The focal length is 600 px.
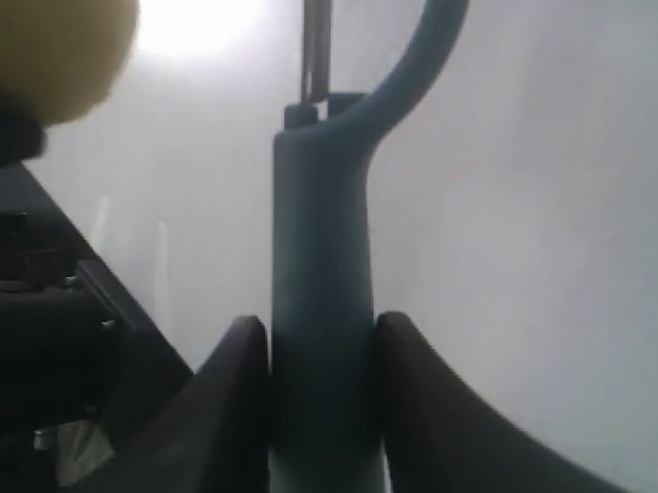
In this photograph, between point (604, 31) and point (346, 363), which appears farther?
point (604, 31)

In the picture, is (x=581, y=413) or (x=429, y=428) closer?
(x=429, y=428)

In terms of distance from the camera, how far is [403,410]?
86 millimetres

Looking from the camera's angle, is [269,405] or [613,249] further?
[613,249]

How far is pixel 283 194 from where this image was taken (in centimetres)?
10.9

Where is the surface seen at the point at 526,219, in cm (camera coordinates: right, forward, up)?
(7.0, 21.7, 1.0)

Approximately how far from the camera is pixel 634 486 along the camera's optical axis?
19.3 cm

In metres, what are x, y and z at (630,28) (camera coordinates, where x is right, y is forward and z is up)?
(0.096, 0.192, 0.069)

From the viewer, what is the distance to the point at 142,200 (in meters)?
0.430

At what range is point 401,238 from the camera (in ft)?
0.848

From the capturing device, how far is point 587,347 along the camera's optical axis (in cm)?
20.3

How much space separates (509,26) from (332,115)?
0.140 metres

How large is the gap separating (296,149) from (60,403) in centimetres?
37.5

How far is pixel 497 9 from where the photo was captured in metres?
0.224

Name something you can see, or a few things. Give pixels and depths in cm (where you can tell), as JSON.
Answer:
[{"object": "lemon", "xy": [18, 21]}, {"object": "peeler", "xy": [324, 302], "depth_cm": 10.6}]

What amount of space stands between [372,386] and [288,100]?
0.753 feet

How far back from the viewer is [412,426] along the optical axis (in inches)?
3.17

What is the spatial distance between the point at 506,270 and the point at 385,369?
0.446 ft
